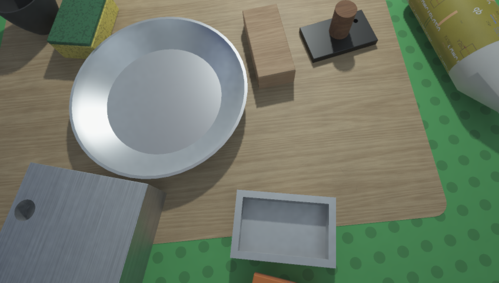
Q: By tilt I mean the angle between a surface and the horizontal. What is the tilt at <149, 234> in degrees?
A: 90 deg
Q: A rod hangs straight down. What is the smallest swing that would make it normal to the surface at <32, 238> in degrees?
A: 0 deg
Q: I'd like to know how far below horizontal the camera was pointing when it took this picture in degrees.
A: 71 deg
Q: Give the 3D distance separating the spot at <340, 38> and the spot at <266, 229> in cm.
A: 25 centimetres
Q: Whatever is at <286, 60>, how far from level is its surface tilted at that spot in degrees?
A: 0 deg
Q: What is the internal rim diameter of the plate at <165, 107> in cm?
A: 21 centimetres
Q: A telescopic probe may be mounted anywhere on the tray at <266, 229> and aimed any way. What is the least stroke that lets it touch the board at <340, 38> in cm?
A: 17 centimetres
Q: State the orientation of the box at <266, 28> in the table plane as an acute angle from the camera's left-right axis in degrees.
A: 79 deg
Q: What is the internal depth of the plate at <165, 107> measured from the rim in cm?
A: 2 centimetres
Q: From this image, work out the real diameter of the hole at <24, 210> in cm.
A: 2 centimetres
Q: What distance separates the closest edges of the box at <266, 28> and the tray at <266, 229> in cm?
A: 13 centimetres
